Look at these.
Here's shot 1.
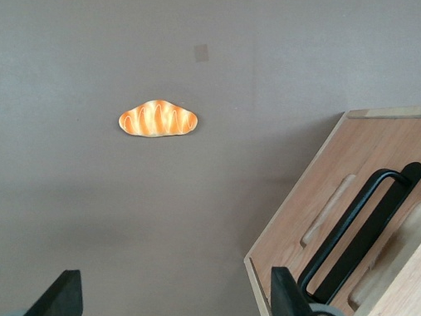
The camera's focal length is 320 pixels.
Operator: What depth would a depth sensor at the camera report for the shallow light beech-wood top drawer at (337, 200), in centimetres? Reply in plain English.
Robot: I'd estimate 44.6 centimeters.
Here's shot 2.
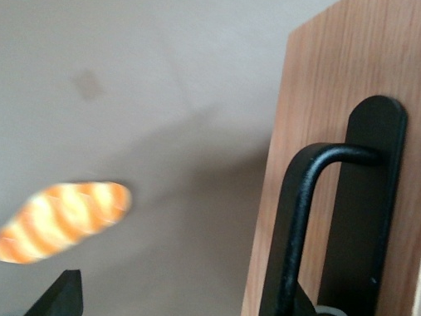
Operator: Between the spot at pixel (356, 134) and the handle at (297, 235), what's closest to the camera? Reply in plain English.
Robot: The handle at (297, 235) is nearer.
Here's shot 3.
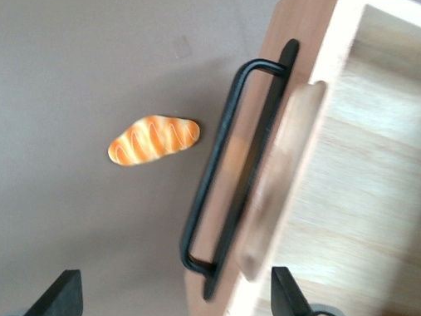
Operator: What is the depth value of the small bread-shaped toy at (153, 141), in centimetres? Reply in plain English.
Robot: It's about 45.4 centimeters away.
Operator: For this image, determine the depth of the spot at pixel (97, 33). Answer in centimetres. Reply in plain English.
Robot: About 44.6 centimeters from the camera.
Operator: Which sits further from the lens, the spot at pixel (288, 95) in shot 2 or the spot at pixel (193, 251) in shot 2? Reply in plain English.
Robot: I think the spot at pixel (193, 251) in shot 2.
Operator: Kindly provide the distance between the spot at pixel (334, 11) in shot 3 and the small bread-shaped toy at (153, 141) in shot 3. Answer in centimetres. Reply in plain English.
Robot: roughly 31.5 centimeters
